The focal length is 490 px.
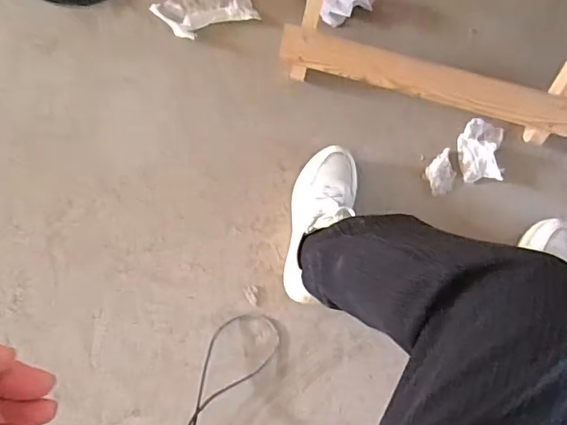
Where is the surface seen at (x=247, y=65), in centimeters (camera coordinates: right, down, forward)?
(-6.2, -25.2, 84.6)

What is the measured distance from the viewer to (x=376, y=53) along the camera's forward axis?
0.79 meters

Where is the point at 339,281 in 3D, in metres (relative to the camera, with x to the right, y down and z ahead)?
(0.065, 0.081, 0.580)

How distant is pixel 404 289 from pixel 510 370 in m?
0.13

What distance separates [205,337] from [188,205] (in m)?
0.21

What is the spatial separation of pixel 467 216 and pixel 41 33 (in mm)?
793

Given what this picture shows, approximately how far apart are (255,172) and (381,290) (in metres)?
0.40

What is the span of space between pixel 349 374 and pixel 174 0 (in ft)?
2.28

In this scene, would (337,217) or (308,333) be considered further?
(308,333)

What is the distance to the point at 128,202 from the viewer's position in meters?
0.81

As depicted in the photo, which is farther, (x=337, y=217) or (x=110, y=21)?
(x=110, y=21)

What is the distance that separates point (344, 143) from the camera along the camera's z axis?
0.84 metres

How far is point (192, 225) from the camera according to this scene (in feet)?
2.65

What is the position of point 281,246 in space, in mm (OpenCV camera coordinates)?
(-5, 55, 802)

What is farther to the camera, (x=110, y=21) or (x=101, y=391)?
(x=110, y=21)

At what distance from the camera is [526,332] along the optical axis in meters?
0.34

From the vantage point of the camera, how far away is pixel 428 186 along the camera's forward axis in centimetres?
83.4

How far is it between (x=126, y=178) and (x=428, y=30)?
598 mm

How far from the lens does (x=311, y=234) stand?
71.2 cm

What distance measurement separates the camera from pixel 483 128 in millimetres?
845

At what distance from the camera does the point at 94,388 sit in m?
0.75
